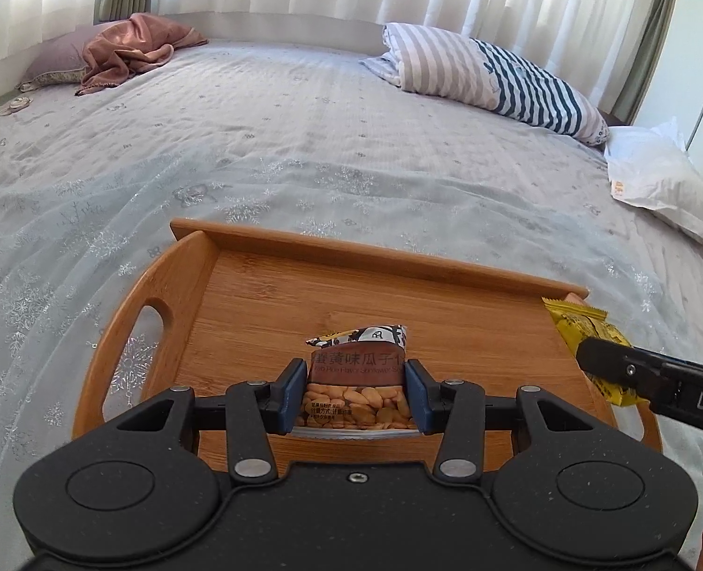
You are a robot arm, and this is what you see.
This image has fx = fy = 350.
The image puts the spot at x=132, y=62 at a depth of 63.6 centimeters.
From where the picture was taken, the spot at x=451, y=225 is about 35.6 centimeters away.
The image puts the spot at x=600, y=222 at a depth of 51.9 centimeters.
